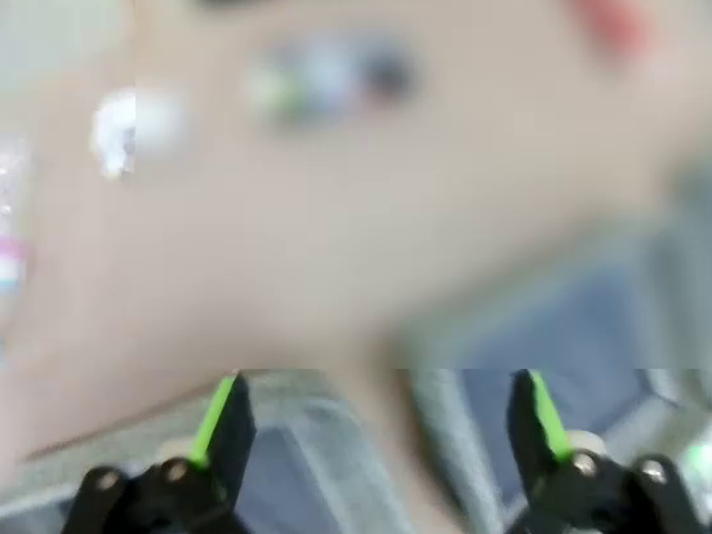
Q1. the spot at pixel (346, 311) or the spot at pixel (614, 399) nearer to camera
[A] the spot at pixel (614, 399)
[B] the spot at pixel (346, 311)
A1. B

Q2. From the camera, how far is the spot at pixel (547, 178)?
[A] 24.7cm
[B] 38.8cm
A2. B

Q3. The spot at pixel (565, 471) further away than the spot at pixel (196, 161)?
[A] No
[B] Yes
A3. A

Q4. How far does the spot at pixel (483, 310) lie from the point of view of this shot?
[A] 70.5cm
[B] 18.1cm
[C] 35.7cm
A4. C

